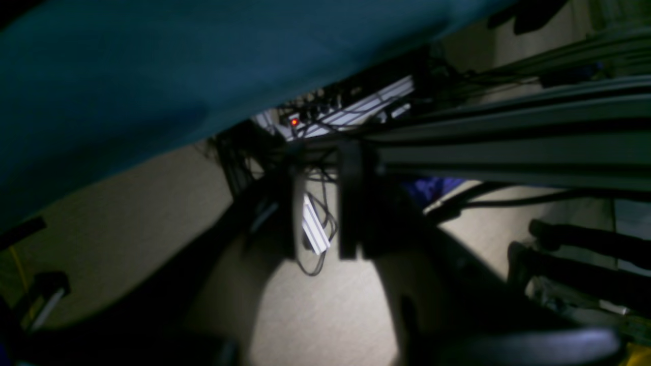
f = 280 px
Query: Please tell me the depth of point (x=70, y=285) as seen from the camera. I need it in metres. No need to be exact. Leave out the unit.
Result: 0.73
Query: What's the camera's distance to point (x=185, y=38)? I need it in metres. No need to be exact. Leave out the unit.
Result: 0.14
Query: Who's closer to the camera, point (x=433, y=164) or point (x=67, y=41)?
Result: point (x=67, y=41)
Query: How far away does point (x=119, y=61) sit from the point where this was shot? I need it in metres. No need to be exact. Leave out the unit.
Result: 0.13
